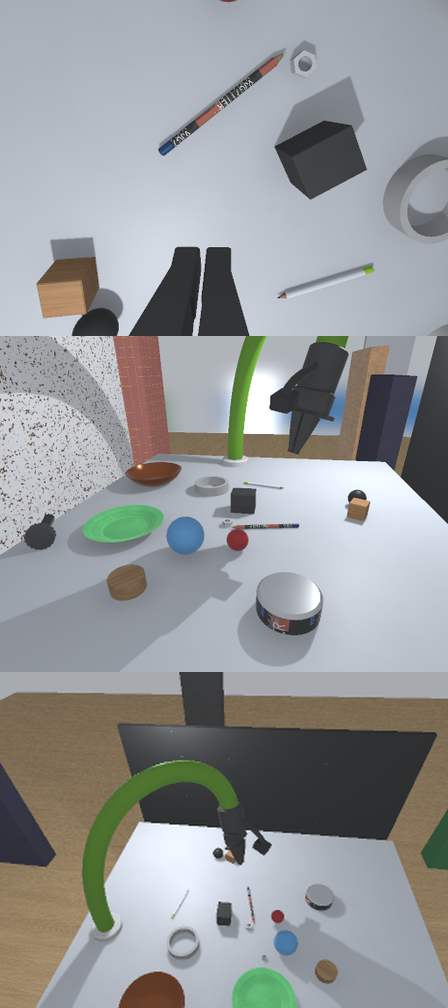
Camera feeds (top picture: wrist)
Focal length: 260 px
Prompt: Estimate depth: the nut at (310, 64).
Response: 8.8 in.

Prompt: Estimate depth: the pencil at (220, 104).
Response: 8.8 in.

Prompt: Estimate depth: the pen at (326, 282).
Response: 11.4 in.

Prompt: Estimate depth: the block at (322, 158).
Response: 8.1 in.

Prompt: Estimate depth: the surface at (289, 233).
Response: 10.8 in.

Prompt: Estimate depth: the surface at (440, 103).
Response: 10.1 in.

